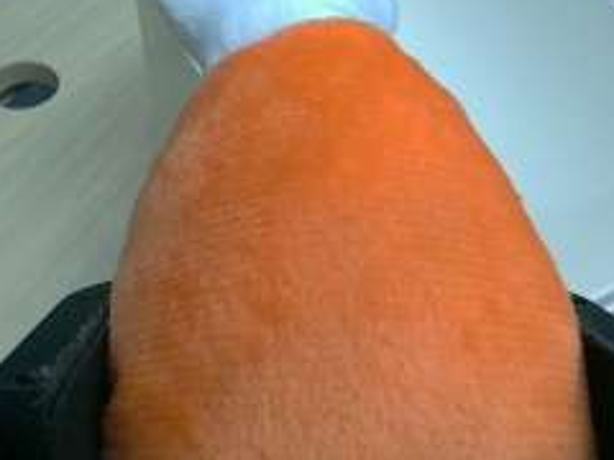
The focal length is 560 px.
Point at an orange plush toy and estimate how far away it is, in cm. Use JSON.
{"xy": [349, 420], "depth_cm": 5.9}
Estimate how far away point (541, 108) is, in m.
0.299
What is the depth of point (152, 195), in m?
0.076
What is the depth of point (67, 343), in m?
0.074
